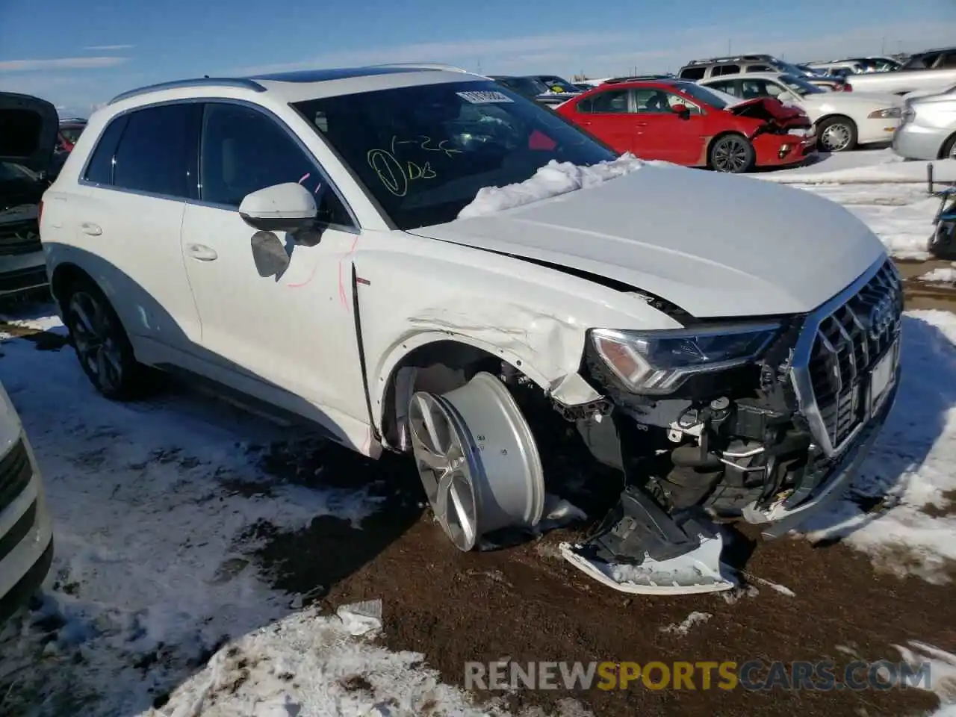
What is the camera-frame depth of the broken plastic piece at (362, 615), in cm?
291.6
